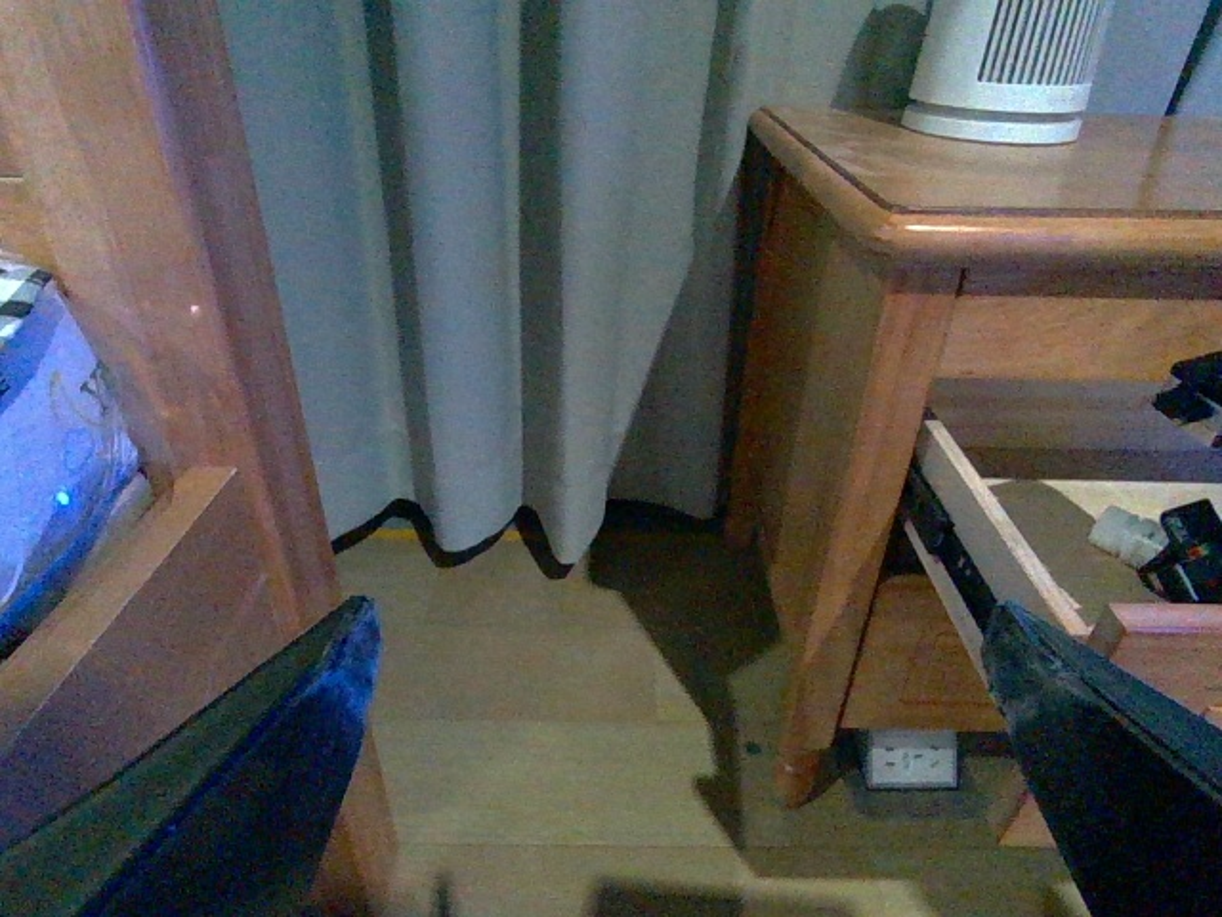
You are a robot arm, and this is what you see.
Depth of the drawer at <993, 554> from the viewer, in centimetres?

34.5 cm.

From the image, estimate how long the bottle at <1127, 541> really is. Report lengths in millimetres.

37 mm.

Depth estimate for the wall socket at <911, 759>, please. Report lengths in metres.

0.650 m.

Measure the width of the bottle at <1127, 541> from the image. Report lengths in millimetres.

25 mm.

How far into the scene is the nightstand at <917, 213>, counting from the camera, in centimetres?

37.4 cm.

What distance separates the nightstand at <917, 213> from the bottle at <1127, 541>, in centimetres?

20.4 cm.

